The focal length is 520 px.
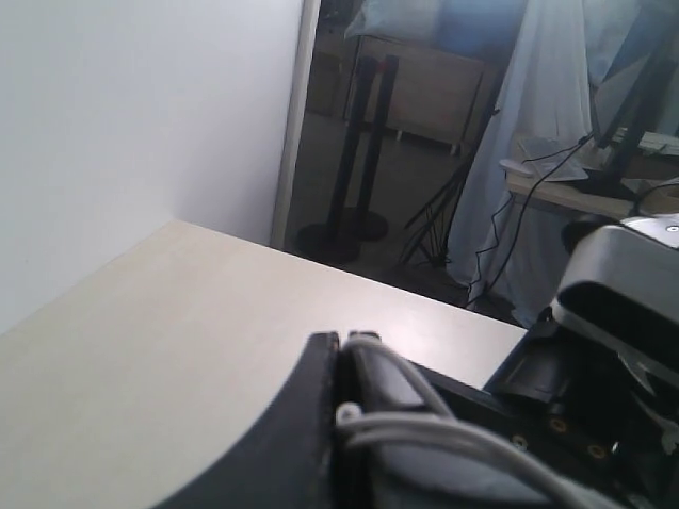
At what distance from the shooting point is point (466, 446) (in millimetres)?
75

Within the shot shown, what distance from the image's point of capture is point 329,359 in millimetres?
101

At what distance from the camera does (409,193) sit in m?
3.324

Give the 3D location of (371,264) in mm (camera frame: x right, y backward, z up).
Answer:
(150, -2457, -47)

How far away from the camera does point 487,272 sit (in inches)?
81.28

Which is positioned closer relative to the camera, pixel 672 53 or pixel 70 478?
pixel 70 478

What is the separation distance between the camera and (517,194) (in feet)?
5.445

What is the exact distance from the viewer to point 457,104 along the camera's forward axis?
369.4 centimetres

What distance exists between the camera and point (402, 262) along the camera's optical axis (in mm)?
2510

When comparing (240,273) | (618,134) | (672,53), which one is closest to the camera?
(240,273)

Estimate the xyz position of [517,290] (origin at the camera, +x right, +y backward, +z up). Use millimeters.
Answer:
(730, -2173, -145)

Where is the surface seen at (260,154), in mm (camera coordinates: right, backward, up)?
(-194, -1279, 245)

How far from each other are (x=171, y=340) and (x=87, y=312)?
4.80 inches

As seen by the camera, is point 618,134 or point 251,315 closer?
point 251,315

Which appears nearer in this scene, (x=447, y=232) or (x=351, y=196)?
(x=447, y=232)

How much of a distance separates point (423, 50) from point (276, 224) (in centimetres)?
254.7

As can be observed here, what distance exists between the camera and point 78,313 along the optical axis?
701mm

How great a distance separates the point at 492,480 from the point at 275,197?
4.780 ft

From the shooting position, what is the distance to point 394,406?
3.34 inches

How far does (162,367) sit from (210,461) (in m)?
0.149

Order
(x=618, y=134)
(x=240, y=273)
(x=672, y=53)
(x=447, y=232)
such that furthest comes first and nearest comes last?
1. (x=447, y=232)
2. (x=618, y=134)
3. (x=672, y=53)
4. (x=240, y=273)

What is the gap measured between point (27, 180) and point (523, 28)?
1907mm

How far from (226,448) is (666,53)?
62.83 inches
